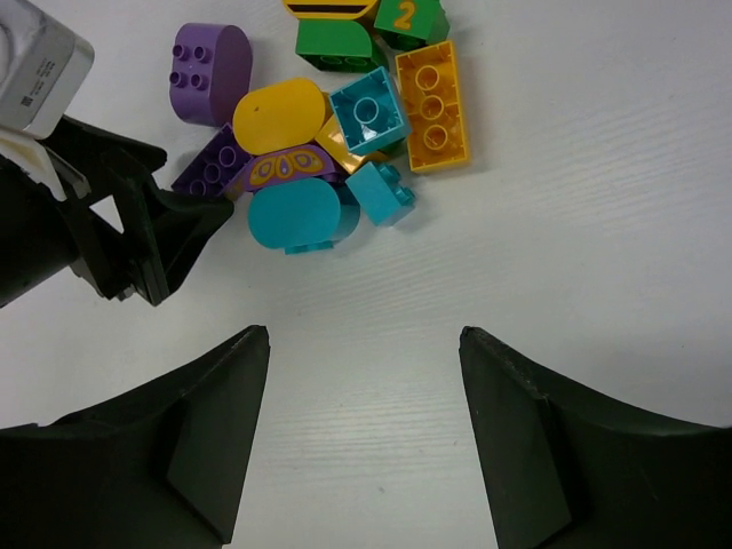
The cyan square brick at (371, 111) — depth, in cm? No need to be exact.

23 centimeters

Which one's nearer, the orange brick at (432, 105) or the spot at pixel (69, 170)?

the spot at pixel (69, 170)

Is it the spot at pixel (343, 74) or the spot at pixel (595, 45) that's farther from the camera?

the spot at pixel (343, 74)

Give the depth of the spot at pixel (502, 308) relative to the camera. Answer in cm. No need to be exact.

26 centimeters

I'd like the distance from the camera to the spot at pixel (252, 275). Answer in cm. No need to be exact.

32 centimeters

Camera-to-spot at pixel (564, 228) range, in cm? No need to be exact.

24 centimeters

